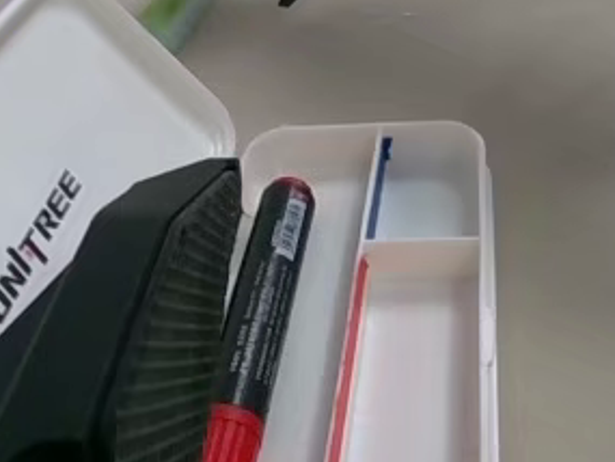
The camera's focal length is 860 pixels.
**what is distance of the red marker @ column 244, row 370 to the camera**
approximately 23.3 cm

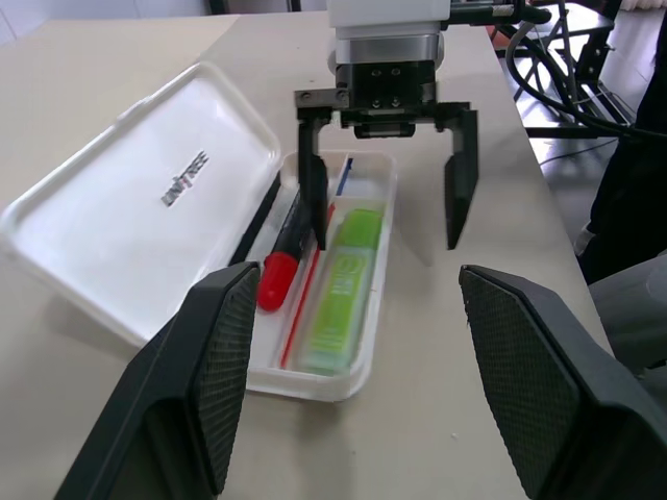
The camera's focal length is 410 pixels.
**what is distance of the red marker @ column 287, row 251 to the camera**
approximately 24.4 cm

